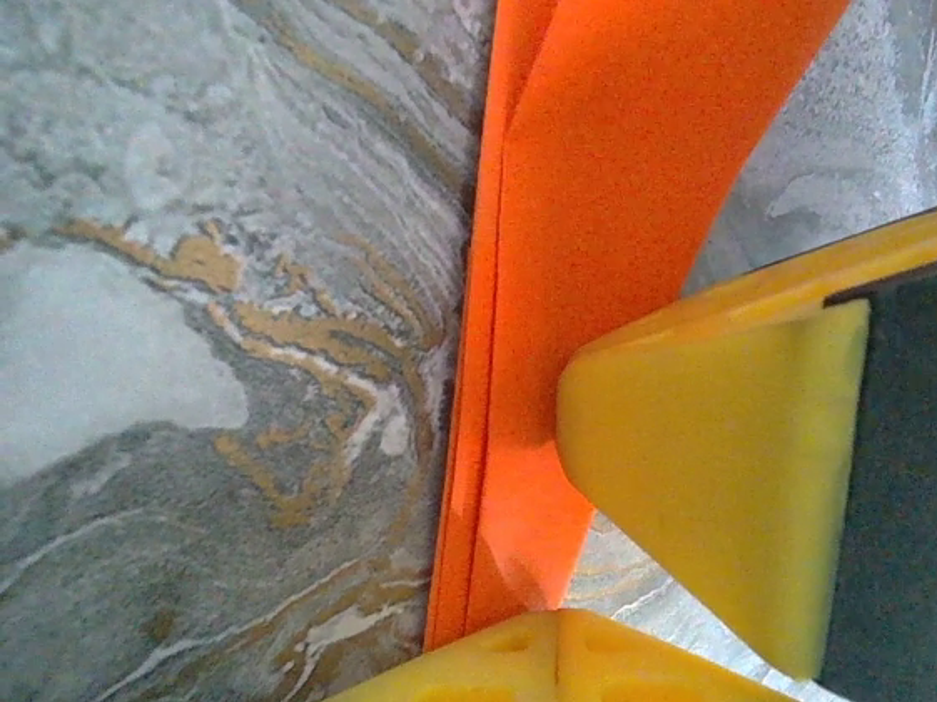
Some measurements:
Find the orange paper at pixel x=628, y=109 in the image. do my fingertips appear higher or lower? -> Lower
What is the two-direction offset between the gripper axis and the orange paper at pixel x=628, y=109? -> 10 millimeters to the right; 69 millimeters up
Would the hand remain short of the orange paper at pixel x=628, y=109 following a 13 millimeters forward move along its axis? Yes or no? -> Yes
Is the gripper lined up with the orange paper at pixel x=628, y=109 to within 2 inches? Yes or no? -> No
